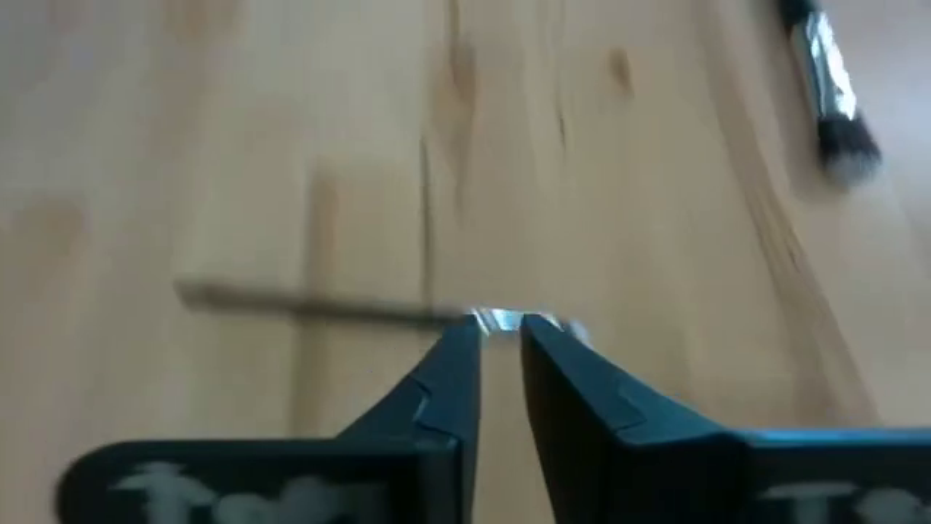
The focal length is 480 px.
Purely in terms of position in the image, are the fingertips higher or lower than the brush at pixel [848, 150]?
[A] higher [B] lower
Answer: [B]
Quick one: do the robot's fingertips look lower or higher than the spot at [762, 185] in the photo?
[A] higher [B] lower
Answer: [B]
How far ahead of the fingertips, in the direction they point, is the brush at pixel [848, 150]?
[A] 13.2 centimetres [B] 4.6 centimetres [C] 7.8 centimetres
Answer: [C]
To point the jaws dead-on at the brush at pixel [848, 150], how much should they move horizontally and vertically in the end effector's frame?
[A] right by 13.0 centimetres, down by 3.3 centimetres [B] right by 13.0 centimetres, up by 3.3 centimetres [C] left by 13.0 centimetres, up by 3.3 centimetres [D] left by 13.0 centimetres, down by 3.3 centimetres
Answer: [B]
